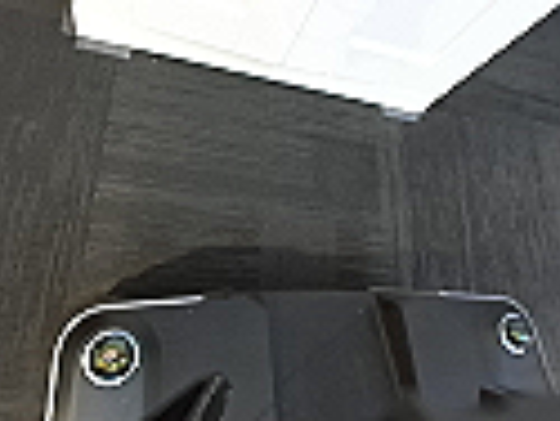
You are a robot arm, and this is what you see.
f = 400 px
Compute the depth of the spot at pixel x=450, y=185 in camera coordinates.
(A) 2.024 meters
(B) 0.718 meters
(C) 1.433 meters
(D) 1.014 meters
D
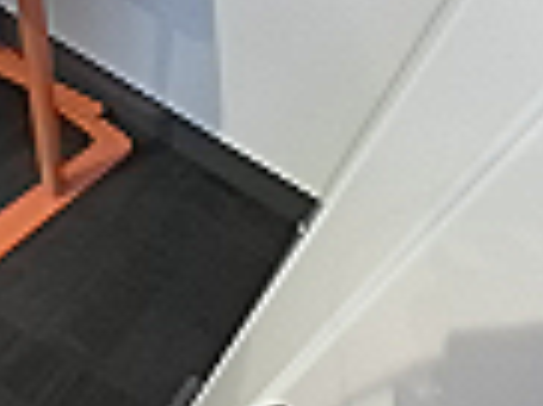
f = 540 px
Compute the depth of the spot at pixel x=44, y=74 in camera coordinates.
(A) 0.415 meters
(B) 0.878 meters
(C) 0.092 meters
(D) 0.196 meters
B
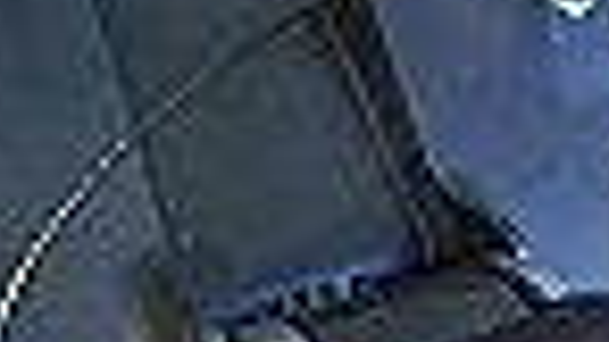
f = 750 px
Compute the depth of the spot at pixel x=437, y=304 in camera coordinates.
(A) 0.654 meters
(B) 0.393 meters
B
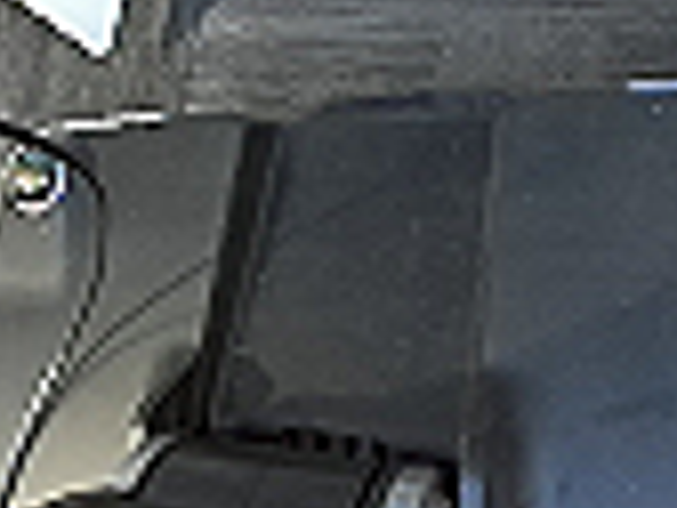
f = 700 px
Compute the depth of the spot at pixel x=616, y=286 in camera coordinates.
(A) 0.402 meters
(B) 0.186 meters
A
